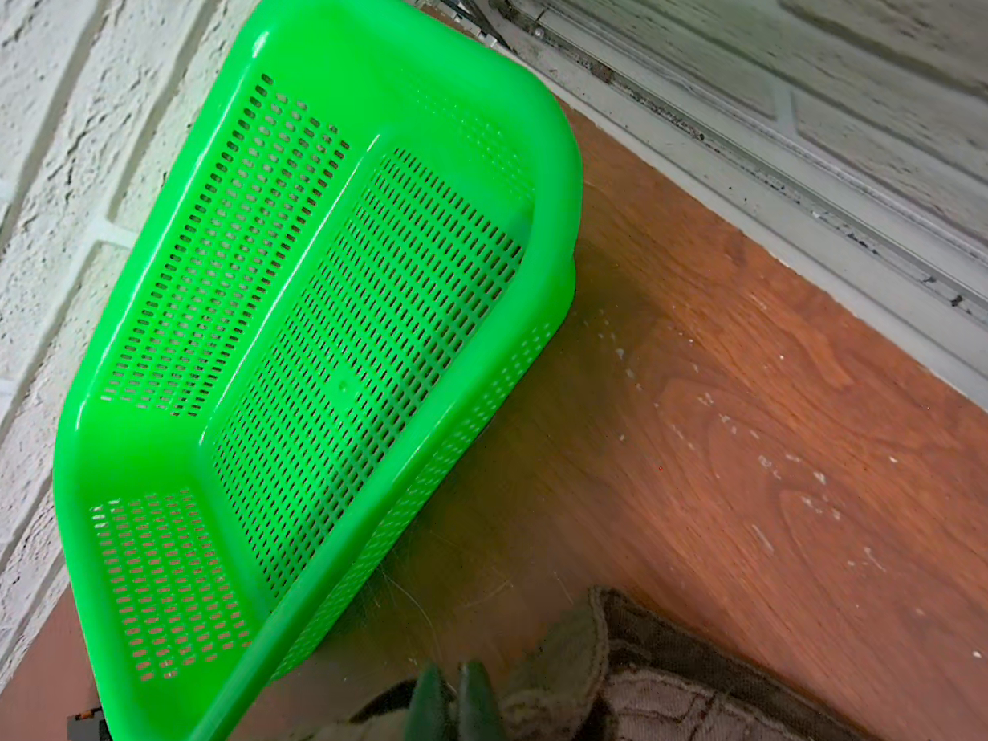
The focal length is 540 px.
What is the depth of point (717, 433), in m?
0.234
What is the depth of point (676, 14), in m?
0.250
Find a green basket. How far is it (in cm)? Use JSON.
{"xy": [335, 309], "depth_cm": 37.4}
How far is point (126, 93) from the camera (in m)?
0.332
